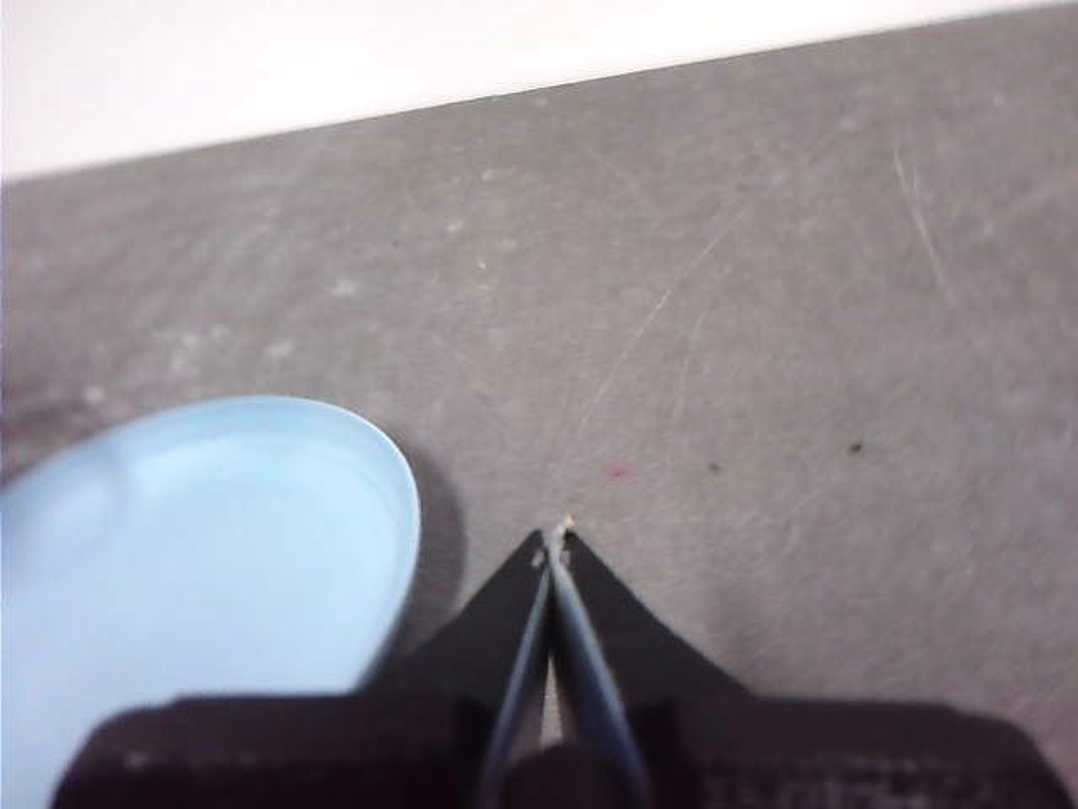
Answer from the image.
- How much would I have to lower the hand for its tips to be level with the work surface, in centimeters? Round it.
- around 11 centimetres
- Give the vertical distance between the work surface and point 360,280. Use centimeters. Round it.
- around 0 centimetres
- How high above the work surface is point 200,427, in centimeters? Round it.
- around 2 centimetres
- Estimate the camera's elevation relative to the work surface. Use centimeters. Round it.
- around 21 centimetres
